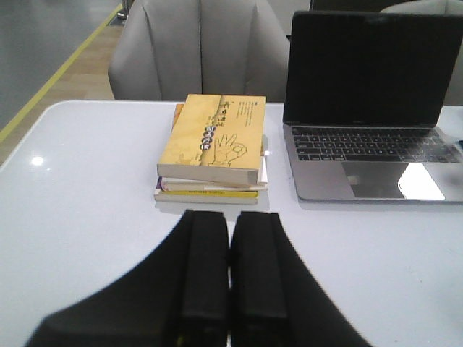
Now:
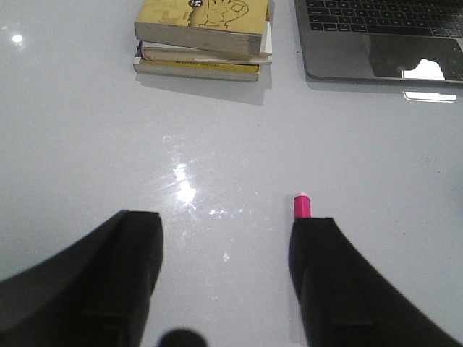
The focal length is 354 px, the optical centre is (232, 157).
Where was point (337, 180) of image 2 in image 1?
[332, 292]
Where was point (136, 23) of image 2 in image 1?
[158, 164]
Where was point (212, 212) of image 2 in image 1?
hidden
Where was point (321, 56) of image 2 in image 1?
[309, 181]
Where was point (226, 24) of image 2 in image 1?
[229, 163]
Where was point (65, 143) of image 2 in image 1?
[94, 266]
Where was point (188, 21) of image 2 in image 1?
[199, 161]
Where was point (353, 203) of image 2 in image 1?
[348, 314]
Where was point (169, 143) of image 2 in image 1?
hidden
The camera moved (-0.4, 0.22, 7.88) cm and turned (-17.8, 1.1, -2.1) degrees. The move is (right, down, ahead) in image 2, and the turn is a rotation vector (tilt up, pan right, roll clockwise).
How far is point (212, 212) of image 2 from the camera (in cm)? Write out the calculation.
Same point in image 1: hidden, so can't triangulate
Depth by eye ~ 34.0 cm
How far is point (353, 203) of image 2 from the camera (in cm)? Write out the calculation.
Same point in image 1: (348, 314)
Lens distortion: small
With the camera's turn undone = (348, 314) rotated by (17.8, -1.1, 2.1) degrees = (328, 198)
Parallax in x = 328 - 353 = -25 px
Pixels from centre = 328 - 232 = 96 px
Depth = (focal length * move right - pixels from centre * move ahead) / parallax = (354 * (-0.4) - 96 * 7.88) / (-25) = (-141.6 - 756.48) / (-25) = -898.08 / (-25) = 35.9 cm
